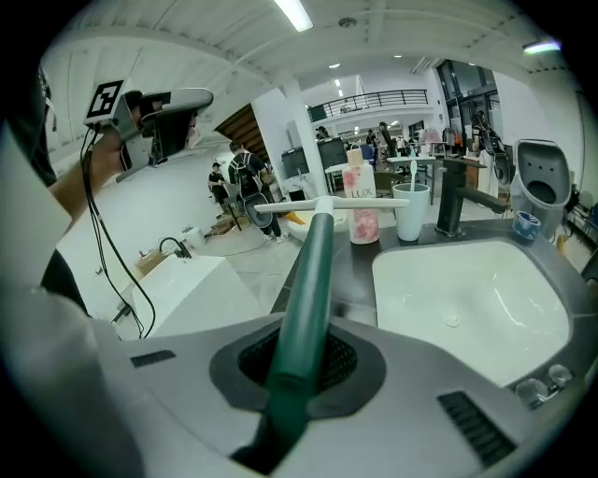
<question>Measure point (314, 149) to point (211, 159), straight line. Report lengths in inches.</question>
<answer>roughly 157.4 in</answer>
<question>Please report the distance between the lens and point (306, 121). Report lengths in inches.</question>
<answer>Roughly 80.0 in from the viewpoint.</answer>
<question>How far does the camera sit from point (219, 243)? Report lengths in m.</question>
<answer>3.096 m or so.</answer>
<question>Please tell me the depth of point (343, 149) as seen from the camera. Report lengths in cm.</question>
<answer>Its depth is about 236.5 cm.</answer>
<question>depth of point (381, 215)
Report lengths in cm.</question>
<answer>Estimated at 202.2 cm.</answer>
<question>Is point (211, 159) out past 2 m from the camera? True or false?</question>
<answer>True</answer>
